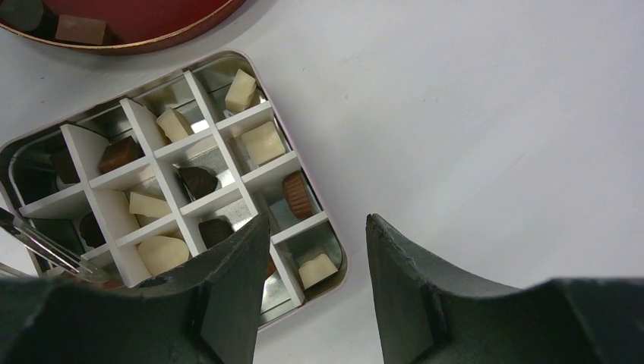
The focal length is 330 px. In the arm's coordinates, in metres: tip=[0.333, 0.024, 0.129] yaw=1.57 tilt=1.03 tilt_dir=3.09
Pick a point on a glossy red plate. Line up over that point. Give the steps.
Glossy red plate: at (153, 24)
Going straight down, the gripper lands at: (309, 222)
Offset right in the image: about -0.133 m
Offset up in the image: about 0.171 m
Image right, in the arm's axes = (cos(yaw), sin(yaw)) = (cos(1.57), sin(1.57)) = (0.001, 1.000)
Image up, in the arm's axes = (-sin(yaw), cos(yaw)) = (-1.000, 0.001)
Move = offset right * image right + offset up * image up = -0.133 * (0.001, 1.000) + 0.171 * (-1.000, 0.001) = (-0.171, -0.133) m
New position = tip + move = (0.333, 0.024) + (-0.171, -0.133) = (0.162, -0.109) m
Distance to move = sqrt((-0.171)^2 + (-0.133)^2) = 0.217 m
Lined up already (within 0.02 m)? 0.217 >= 0.02, so no
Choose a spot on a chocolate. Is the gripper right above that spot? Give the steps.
Chocolate: at (121, 153)
Going straight down, the gripper lands at: (309, 222)
Offset right in the image: about -0.133 m
Offset up in the image: about 0.050 m
Image right, in the arm's axes = (cos(yaw), sin(yaw)) = (cos(1.57), sin(1.57)) = (0.001, 1.000)
Image up, in the arm's axes = (-sin(yaw), cos(yaw)) = (-1.000, 0.001)
Move = offset right * image right + offset up * image up = -0.133 * (0.001, 1.000) + 0.050 * (-1.000, 0.001) = (-0.050, -0.133) m
New position = tip + move = (0.333, 0.024) + (-0.050, -0.133) = (0.283, -0.109) m
Distance to move = sqrt((-0.050)^2 + (-0.133)^2) = 0.142 m
Lined up (within 0.02 m)? 0.142 >= 0.02, so no
